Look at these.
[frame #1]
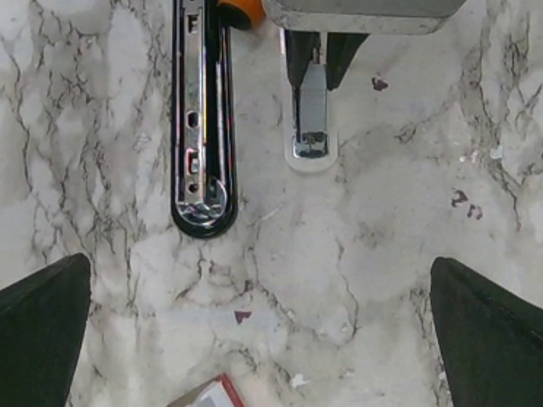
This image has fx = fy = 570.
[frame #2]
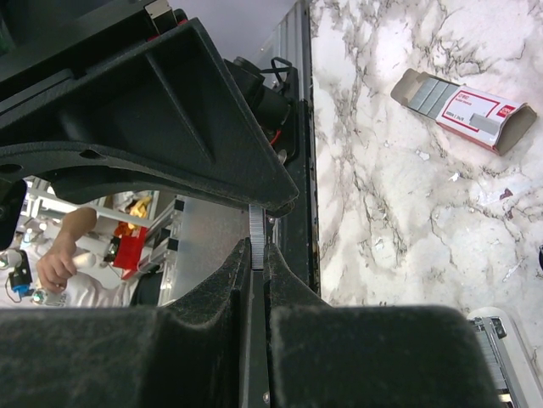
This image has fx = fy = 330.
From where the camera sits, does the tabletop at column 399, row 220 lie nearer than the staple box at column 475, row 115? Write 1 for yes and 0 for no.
0
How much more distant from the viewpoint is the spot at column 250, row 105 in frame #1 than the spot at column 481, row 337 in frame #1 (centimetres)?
22.2 cm
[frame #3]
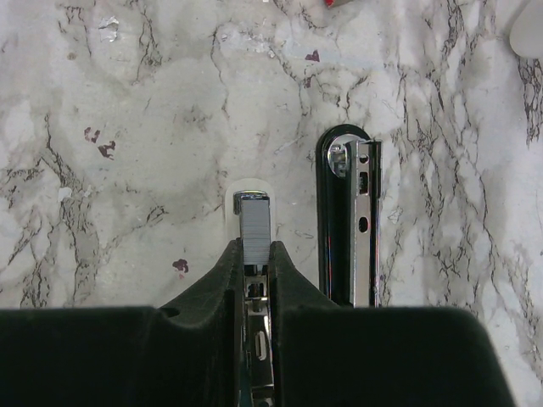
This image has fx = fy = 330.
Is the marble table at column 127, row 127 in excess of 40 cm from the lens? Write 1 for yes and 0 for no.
0
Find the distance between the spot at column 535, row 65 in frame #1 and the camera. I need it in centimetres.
32.3 cm
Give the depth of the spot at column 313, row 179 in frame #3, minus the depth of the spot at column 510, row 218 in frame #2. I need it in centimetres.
-3.3 cm
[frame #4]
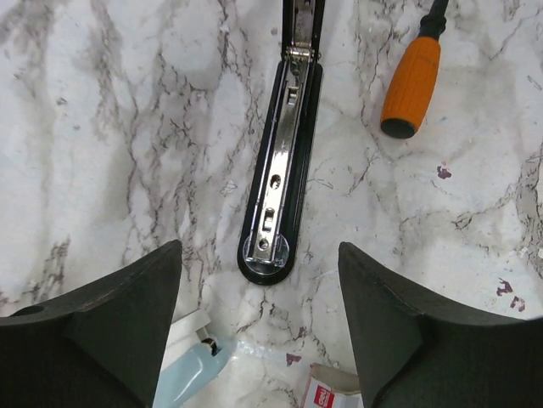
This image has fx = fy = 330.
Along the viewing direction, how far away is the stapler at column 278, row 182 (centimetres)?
20.0 cm
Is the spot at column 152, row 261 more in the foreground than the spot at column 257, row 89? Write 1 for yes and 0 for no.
1
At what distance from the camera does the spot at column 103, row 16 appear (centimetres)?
25.7 cm
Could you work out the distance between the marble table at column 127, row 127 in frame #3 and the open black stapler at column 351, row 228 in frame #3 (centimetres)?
14.1 cm
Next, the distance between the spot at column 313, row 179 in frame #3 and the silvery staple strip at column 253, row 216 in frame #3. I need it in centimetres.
7.1 cm
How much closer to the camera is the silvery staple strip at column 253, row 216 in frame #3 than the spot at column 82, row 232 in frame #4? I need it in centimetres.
7.5 cm
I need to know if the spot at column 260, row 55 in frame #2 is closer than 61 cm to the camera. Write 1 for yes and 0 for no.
0
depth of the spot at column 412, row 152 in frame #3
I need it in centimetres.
22.3 cm
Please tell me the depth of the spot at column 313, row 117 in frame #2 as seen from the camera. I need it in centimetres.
51.4 cm
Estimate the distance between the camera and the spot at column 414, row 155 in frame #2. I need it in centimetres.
33.2 cm
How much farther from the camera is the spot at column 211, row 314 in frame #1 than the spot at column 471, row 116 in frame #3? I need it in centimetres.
8.7 cm
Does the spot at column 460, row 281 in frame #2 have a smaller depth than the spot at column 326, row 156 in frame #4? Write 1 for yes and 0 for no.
0
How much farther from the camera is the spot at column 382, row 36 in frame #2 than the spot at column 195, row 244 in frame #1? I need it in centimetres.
10.7 cm
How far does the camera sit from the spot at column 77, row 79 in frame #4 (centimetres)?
24.9 cm
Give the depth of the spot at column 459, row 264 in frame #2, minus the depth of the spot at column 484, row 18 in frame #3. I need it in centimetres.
3.5 cm
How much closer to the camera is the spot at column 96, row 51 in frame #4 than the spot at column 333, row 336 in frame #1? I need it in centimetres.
5.8 cm
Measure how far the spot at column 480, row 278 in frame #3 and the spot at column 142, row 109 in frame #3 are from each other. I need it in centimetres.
25.3 cm
